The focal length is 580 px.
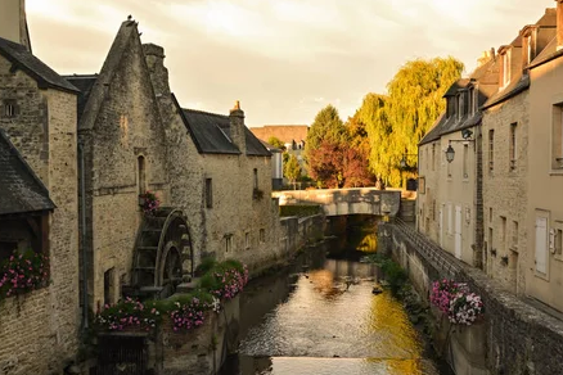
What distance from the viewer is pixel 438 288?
43.5 ft

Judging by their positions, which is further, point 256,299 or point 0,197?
point 256,299

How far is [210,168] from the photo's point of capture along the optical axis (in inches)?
870

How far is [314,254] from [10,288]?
2511 cm

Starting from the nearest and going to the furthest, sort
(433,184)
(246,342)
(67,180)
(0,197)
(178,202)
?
(0,197) → (67,180) → (246,342) → (178,202) → (433,184)

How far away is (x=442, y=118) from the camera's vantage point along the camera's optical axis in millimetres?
26221

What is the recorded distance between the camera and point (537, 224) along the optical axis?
11455 millimetres

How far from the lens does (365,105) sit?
126ft

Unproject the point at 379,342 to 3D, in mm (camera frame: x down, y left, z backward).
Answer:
(4259, -2702, -16097)

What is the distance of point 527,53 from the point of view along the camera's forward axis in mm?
14007

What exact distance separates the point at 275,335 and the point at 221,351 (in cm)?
331

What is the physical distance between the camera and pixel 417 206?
3028 centimetres

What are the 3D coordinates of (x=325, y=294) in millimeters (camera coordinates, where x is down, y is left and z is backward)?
(4210, -1737, -22944)

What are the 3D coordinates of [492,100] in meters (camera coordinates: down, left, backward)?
(-2.27, -5.53, -15.38)

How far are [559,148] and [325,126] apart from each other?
4519 centimetres

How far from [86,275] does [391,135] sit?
89.7ft

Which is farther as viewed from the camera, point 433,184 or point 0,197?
point 433,184

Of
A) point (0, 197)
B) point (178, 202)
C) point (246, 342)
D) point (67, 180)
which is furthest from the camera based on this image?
point (178, 202)

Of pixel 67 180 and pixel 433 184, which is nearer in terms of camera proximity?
pixel 67 180

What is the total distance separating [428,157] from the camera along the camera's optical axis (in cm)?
2649

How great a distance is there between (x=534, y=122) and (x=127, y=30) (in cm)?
1000

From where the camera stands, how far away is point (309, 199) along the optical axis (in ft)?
127

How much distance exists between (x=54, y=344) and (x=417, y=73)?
29428 mm
